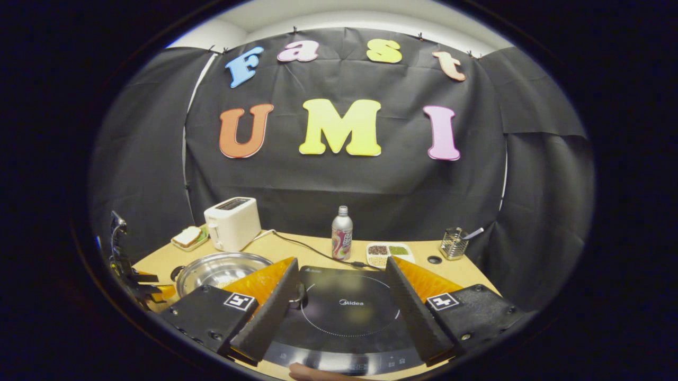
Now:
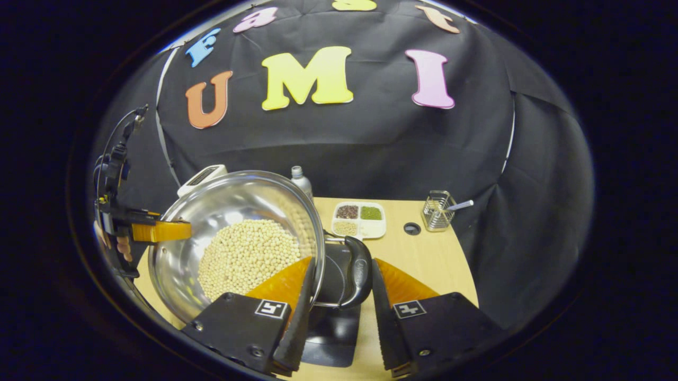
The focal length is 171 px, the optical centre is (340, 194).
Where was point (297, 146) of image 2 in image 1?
[328, 193]
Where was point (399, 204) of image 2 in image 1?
[419, 243]
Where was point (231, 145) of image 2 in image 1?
[260, 181]
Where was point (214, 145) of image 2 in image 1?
[241, 177]
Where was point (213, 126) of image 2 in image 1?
[244, 158]
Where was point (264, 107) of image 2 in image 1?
[300, 150]
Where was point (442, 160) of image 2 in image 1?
[450, 204]
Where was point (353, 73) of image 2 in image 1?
[381, 128]
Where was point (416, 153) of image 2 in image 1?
[429, 200]
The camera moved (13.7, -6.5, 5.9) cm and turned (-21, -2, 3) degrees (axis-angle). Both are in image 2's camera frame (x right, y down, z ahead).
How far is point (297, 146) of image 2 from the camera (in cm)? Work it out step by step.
Match in image 1: (328, 193)
Lens distortion: too large to triangulate
Depth by eye ≈ 65.7 cm
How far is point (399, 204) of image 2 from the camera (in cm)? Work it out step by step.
Match in image 1: (419, 243)
Lens distortion: too large to triangulate
Depth by eye ≈ 58.5 cm
